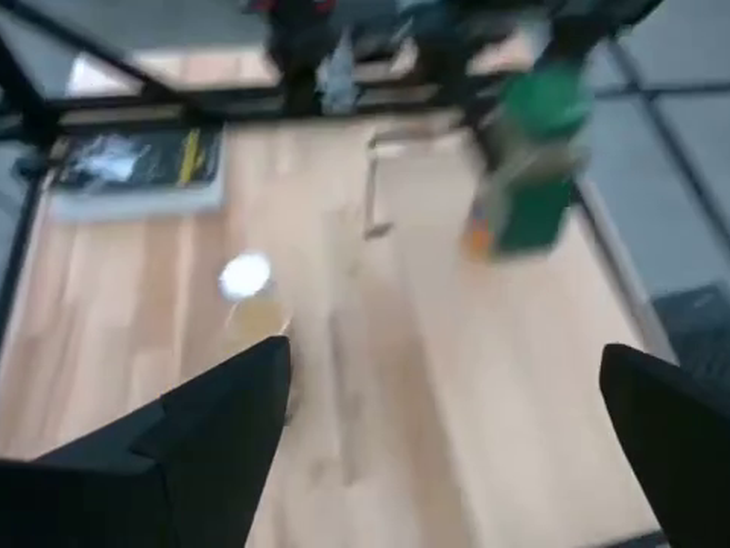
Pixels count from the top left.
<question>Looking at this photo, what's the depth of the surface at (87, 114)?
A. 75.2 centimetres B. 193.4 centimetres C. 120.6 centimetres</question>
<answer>A. 75.2 centimetres</answer>
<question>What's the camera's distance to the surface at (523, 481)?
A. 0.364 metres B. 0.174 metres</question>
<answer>A. 0.364 metres</answer>
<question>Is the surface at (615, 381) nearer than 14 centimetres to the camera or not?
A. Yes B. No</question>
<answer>A. Yes</answer>
